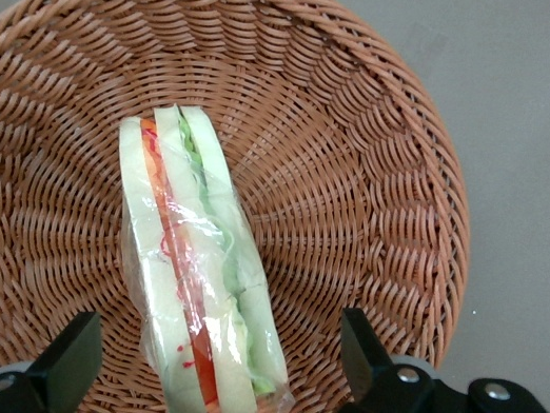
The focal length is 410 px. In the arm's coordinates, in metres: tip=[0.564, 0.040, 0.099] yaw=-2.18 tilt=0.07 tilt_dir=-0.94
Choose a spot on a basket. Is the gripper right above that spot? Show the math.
Basket: at (335, 139)
Going straight down, the gripper lands at: (218, 297)
Offset right in the image: about 0.068 m
Offset up in the image: about 0.060 m
Image right, in the arm's axes = (cos(yaw), sin(yaw)) = (cos(-2.18), sin(-2.18)) = (-0.572, -0.820)
Image up, in the arm's axes = (-sin(yaw), cos(yaw)) = (0.820, -0.572)
Move = offset right * image right + offset up * image up = 0.068 * (-0.572, -0.820) + 0.060 * (0.820, -0.572) = (0.010, -0.090) m
Goal = tip + move = (0.564, 0.040) + (0.010, -0.090) = (0.574, -0.050) m
Distance to move = sqrt(0.010^2 + (-0.090)^2) = 0.091 m
Lined up (within 0.02 m)? 0.091 >= 0.02, so no
